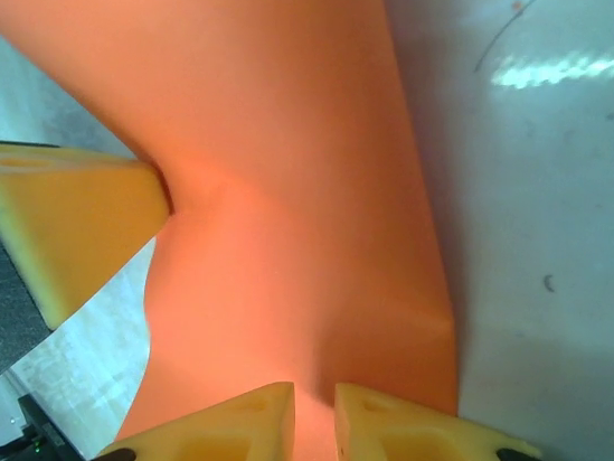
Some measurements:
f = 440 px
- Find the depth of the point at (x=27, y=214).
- That's 82 millimeters.
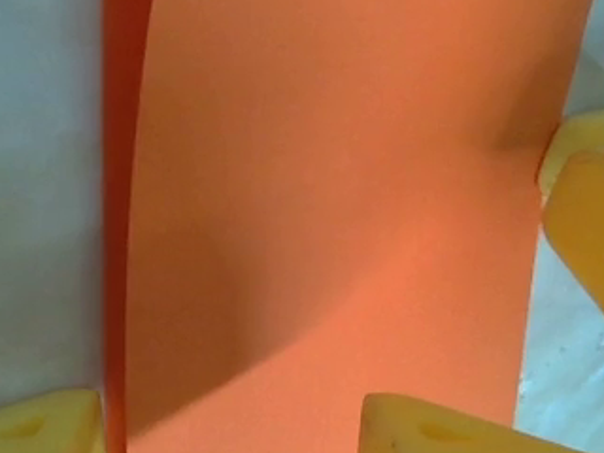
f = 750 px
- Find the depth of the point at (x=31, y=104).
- That's 71 millimeters.
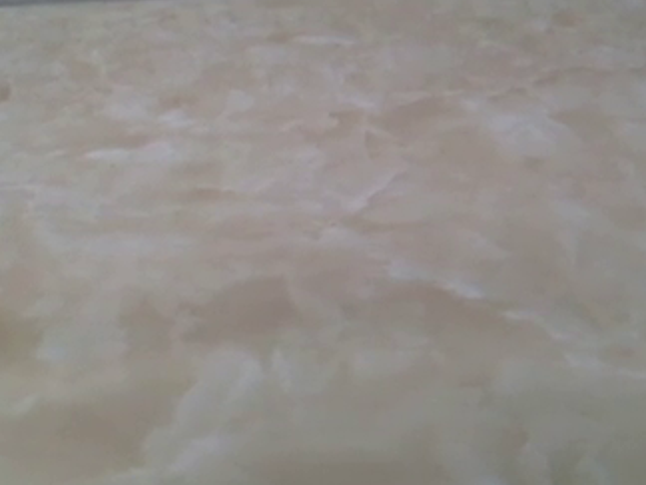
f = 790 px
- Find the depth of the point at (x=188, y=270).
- That's 362 millimeters.
